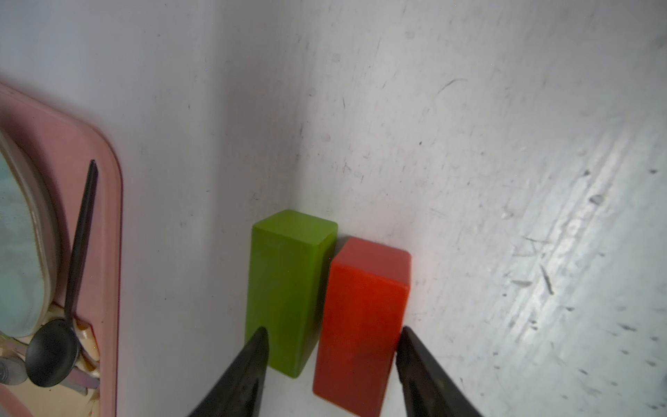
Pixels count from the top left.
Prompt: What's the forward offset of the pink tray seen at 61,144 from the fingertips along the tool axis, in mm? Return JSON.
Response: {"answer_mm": 113}

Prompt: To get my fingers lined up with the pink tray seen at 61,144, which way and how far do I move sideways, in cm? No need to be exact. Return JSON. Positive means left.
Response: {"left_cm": 20}

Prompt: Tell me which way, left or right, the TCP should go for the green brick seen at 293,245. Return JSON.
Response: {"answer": "left"}

